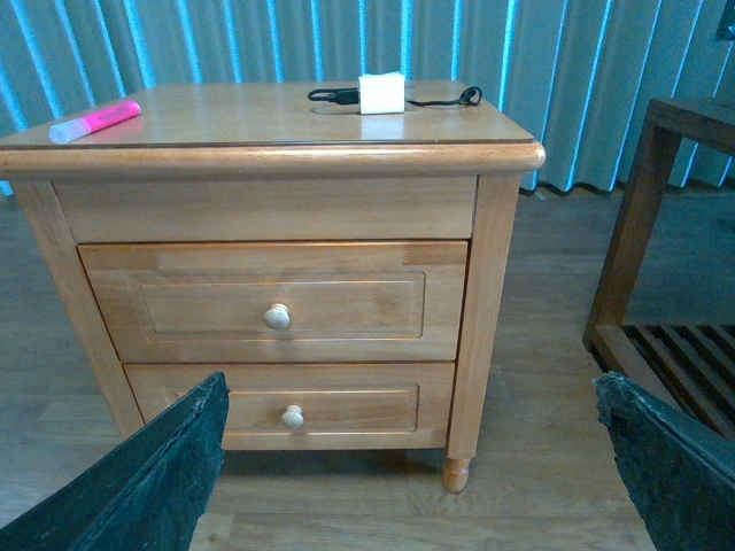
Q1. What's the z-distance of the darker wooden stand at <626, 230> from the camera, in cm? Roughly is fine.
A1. Roughly 78 cm.

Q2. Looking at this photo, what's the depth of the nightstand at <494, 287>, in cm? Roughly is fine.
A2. Roughly 45 cm.

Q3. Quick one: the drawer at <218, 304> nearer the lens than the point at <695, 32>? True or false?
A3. True.

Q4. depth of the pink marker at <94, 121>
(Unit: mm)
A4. Roughly 428 mm.

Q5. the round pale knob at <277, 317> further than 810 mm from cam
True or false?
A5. False.

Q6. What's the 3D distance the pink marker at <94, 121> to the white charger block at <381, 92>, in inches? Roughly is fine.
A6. Roughly 11 in.

